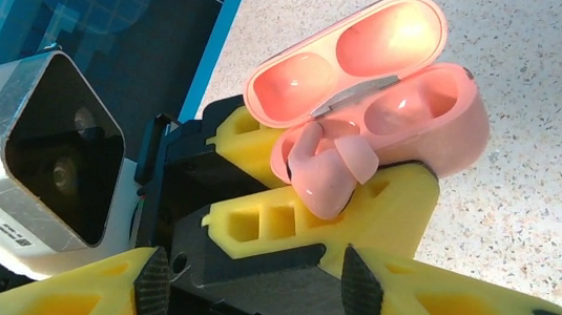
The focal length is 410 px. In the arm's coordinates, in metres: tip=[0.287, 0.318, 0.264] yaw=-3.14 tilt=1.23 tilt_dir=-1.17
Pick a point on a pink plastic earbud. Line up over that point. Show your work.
Pink plastic earbud: pixel (325, 179)
Where the gripper would land: (296, 277)
Gap right in the image ≈ 0.015 m
Gap up in the image ≈ 0.020 m
Image right, in the arm's axes = (cos(yaw), sin(yaw)) = (cos(-3.14), sin(-3.14)) = (-1.000, -0.002)
Image up, in the arm's axes = (-sin(yaw), cos(yaw)) = (0.002, -1.000)
Move = gap right × image right + gap up × image up = 0.015 × (-1.000, -0.002) + 0.020 × (0.002, -1.000) = (-0.015, -0.020) m
Goal = tip + move = (0.287, 0.318) + (-0.015, -0.020) = (0.272, 0.298) m
Distance to move = √((-0.015)² + (-0.020)²) = 0.025 m
Already lined up (within 0.02 m)? 0.025 ≥ 0.02, so no
